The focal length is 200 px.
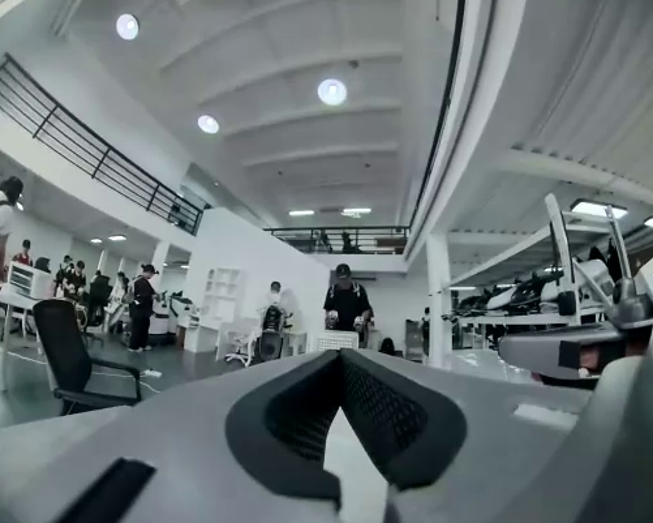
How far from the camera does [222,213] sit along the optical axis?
5005mm

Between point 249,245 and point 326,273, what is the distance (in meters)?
1.935

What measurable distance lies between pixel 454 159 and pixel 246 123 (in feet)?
17.278

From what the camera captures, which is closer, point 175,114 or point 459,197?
point 459,197

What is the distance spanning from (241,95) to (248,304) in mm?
4907

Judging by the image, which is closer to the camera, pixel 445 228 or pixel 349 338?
pixel 349 338

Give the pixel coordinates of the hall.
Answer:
(344,299)

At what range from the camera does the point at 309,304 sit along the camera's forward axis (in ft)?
13.125

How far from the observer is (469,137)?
48.08 inches

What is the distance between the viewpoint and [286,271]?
4261mm

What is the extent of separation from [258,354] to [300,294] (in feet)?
4.903

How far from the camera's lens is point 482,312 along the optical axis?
1449 mm

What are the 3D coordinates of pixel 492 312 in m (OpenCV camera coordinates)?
(1.335, 0.438, 1.287)

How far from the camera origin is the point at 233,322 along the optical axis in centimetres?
386.8

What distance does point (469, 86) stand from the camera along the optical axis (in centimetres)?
91.3

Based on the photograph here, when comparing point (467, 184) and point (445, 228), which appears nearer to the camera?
point (467, 184)

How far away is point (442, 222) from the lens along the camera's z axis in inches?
98.86

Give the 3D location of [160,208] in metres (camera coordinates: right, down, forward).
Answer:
(-4.094, -1.244, 4.014)
